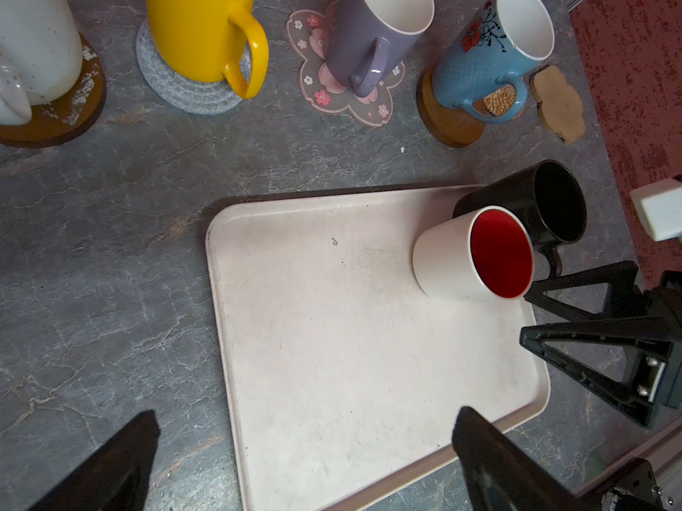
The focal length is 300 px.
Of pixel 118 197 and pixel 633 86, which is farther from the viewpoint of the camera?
pixel 633 86

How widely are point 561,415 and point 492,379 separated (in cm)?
13.0

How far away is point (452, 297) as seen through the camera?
0.33 m

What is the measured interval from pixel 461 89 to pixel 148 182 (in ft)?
1.16

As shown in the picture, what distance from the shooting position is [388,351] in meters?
0.32

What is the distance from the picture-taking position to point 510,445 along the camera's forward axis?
82 mm

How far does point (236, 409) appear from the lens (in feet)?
0.81

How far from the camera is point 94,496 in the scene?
61mm

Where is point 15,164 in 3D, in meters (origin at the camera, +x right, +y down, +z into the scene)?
(-0.250, -0.066, 0.202)

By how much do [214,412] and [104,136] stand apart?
0.24 m

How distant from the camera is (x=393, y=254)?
346 mm

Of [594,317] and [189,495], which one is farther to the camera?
[594,317]

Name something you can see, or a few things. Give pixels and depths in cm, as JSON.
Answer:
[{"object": "tray", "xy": [344, 359], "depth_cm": 29.9}, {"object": "black mug", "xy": [497, 197], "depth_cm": 34.6}]

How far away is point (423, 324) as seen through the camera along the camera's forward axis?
0.35 m

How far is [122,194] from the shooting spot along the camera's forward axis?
0.765 feet

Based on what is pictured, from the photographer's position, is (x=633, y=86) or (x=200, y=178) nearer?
(x=200, y=178)

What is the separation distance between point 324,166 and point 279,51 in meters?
0.13

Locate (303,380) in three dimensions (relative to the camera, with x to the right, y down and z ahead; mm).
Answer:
(-36, 108, 277)
